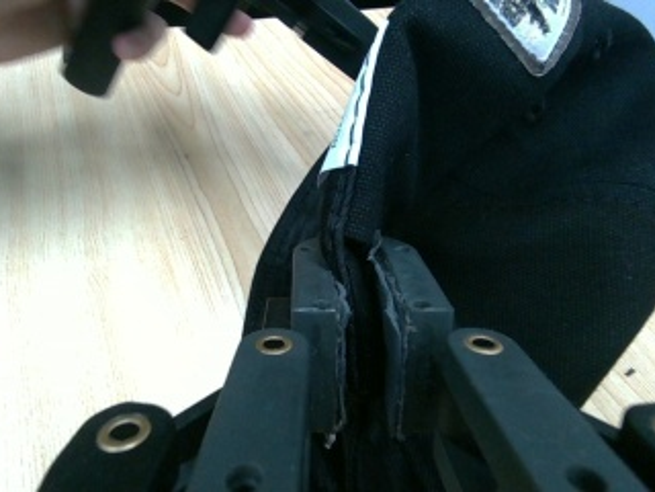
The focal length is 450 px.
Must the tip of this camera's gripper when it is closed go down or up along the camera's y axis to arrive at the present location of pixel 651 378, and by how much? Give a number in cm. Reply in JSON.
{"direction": "down", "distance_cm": 5.2}

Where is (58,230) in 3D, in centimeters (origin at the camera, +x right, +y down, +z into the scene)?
(-13.6, -0.8, 21.8)

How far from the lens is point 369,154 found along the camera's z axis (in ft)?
0.311

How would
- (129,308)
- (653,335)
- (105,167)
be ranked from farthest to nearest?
1. (105,167)
2. (653,335)
3. (129,308)

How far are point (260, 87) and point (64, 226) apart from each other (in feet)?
0.558

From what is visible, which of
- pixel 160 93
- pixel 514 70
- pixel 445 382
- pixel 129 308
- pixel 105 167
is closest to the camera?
pixel 445 382

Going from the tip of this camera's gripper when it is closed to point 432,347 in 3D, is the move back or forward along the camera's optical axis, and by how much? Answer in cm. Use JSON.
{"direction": "back", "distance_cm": 3.5}

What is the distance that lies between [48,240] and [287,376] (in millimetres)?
201

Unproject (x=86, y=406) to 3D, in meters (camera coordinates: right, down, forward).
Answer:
(-0.092, 0.062, 0.166)

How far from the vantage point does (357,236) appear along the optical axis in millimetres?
93

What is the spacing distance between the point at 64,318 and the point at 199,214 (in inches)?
3.26

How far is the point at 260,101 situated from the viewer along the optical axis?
0.311 m

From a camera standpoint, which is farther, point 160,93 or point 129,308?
point 160,93

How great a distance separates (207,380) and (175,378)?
0.013 meters

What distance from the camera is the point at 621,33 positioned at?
14.0 cm

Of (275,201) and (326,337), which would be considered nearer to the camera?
(326,337)

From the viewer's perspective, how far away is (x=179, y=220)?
0.232 m

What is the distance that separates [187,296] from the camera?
0.203 meters

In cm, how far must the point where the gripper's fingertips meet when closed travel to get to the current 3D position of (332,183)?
2.7

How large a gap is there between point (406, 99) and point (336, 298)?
0.162 feet

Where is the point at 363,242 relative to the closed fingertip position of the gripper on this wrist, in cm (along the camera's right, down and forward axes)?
(0.3, -0.9, -1.9)

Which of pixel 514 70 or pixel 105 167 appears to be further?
pixel 105 167

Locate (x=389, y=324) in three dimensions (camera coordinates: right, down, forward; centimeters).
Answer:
(1.1, 1.4, 8.1)

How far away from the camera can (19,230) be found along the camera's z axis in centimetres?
21.5

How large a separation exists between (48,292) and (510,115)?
0.653ft

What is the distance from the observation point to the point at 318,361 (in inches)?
3.02

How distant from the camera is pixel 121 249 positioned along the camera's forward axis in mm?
215
